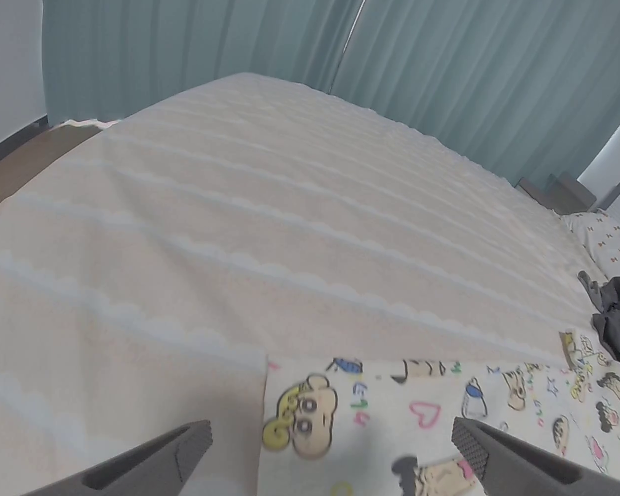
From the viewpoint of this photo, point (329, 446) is 11.5 centimetres away.
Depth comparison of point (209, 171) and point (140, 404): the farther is point (209, 171).
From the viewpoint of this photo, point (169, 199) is 23.9 centimetres away.
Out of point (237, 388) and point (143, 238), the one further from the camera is point (143, 238).
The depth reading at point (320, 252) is 24.0 centimetres.
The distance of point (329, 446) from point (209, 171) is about 29.8 centimetres.
